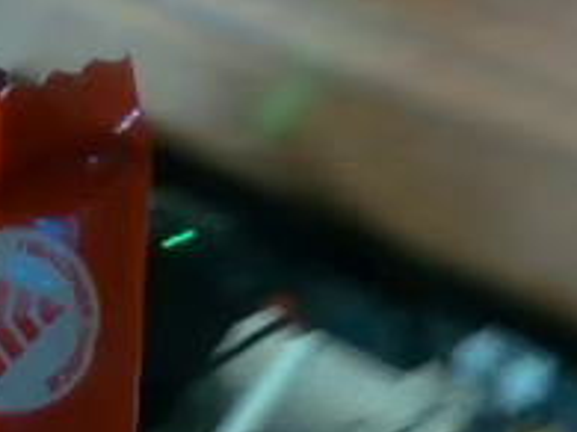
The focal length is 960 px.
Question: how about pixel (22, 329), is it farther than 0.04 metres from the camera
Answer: Yes

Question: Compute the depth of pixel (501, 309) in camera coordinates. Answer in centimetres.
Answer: ~37.8 centimetres

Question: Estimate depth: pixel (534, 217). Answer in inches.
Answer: ~12.7 inches

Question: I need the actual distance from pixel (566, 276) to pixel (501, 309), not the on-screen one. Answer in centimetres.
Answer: ~4.2 centimetres

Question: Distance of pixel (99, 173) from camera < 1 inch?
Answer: No

